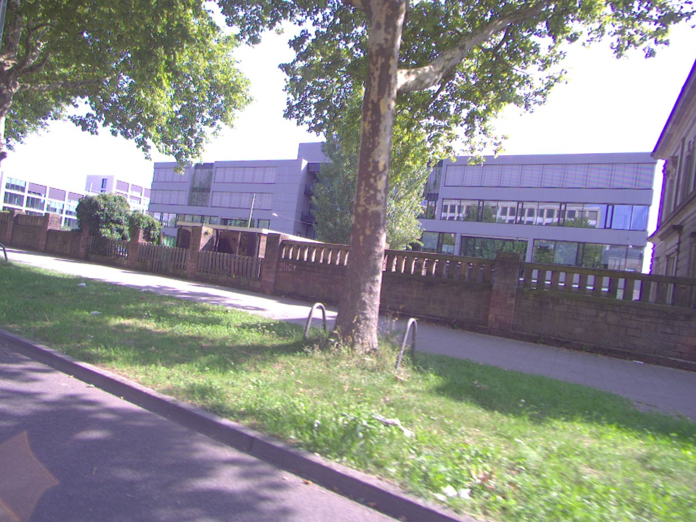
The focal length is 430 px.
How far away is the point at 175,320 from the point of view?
810 centimetres

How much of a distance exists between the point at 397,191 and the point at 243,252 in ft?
44.0

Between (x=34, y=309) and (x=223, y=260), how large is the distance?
39.6 ft

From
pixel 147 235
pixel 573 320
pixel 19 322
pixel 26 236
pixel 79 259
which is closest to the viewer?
pixel 19 322

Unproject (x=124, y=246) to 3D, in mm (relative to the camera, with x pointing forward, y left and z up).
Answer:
(23083, 12387, 747)

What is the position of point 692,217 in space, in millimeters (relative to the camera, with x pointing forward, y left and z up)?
(15067, -11474, 1379)

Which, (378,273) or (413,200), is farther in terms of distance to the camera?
(413,200)

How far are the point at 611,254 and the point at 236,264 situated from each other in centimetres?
3836

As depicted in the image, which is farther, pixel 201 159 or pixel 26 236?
pixel 26 236

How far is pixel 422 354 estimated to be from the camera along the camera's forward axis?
8433 millimetres

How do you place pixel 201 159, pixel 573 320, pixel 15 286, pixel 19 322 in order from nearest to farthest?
pixel 19 322, pixel 15 286, pixel 573 320, pixel 201 159

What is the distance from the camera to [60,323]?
6575mm

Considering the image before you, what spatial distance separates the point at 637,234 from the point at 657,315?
3502 cm

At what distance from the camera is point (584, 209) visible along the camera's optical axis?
154ft

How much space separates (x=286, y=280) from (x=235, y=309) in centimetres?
612

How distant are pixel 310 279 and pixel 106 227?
1467cm

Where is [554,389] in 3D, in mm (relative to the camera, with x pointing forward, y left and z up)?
(6810, -3191, -1932)

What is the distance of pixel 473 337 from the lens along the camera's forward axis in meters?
12.9

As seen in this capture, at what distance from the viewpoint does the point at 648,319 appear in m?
12.3

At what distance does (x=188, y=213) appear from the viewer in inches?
2749

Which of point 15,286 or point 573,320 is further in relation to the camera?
point 573,320

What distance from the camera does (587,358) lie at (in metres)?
11.8

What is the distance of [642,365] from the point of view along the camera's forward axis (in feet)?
38.1
